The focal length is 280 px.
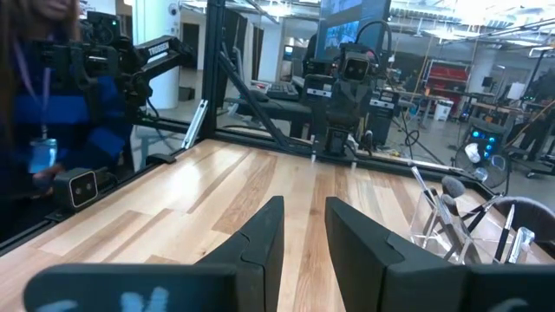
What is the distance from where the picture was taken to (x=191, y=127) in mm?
720

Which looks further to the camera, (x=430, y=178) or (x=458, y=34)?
(x=458, y=34)

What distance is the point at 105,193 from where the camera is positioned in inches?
17.17

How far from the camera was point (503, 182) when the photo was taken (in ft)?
9.675

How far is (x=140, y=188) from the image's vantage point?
0.471 m

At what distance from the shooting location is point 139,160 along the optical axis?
0.590 meters

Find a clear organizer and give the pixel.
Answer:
[431,227]

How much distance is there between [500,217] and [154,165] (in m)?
0.715

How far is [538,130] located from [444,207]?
444.1 centimetres

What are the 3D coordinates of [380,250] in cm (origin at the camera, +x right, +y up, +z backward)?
(2.3, -2.2, -6.4)

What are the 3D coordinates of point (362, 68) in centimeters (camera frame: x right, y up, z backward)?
(16.7, 17.5, -55.2)

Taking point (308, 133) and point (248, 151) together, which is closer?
point (248, 151)

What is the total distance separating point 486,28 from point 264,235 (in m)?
5.122

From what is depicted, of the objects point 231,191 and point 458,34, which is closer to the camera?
point 231,191

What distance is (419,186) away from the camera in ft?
2.187

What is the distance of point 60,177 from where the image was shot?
367mm

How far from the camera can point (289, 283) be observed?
32.0 centimetres

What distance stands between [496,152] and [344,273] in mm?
3769
